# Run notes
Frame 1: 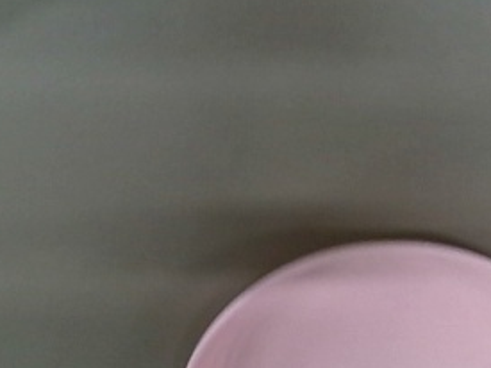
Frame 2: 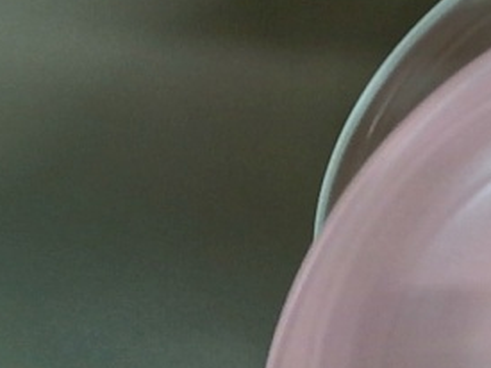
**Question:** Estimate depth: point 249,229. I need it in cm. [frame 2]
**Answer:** 22.6 cm

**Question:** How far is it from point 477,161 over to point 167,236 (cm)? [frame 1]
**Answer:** 14.1 cm

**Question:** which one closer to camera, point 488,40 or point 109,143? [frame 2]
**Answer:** Point 488,40

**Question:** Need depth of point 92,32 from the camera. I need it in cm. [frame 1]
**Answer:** 28.5 cm

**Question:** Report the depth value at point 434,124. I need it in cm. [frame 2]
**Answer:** 14.3 cm

